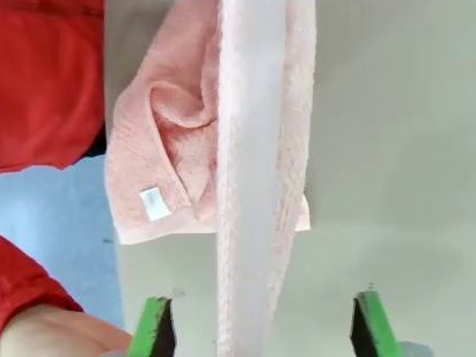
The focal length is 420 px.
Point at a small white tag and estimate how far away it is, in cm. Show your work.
Position in the image: (156, 208)
Edge pixels: (147, 190), (161, 218)
Size in the image = sqrt((161 - 147)^2 + (218 - 190)^2) = 31 px
True size: about 4.3 cm
Depth = focal length * true size / size in the image = 420 * 4.3 / 31 = 58.3 cm
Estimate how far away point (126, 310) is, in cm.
63.0
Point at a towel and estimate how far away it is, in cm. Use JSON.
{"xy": [146, 184], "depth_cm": 52.5}
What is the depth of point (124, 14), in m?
0.502
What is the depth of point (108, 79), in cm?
53.1
